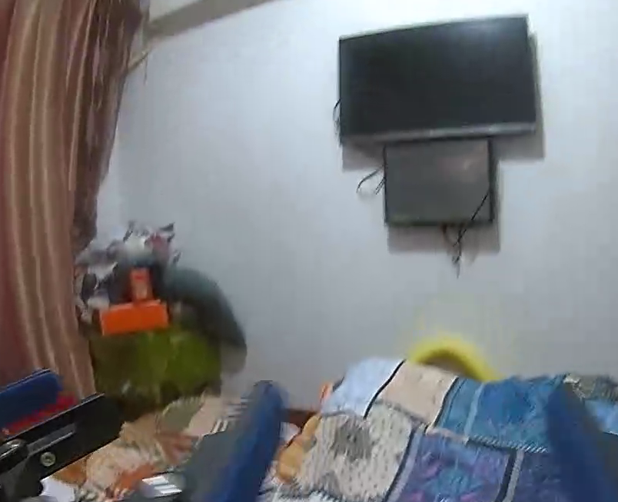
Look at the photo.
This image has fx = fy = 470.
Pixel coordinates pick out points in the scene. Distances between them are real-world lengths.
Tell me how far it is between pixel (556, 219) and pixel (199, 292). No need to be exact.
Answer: ~1.4 metres
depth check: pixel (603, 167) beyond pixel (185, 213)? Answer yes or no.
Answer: no
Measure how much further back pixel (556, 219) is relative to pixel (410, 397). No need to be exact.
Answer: ~0.5 metres
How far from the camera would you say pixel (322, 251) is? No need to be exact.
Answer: ~1.9 metres
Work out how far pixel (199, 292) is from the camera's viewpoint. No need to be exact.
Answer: ~1.9 metres
